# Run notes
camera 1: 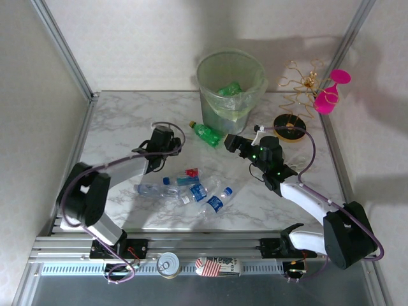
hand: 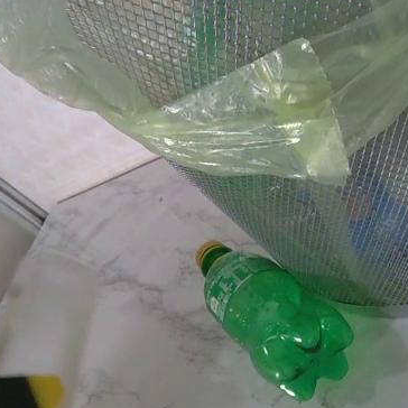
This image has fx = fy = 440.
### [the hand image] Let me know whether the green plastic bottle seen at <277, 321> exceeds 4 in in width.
Nope.

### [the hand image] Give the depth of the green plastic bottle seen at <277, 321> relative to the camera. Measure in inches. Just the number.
10.4

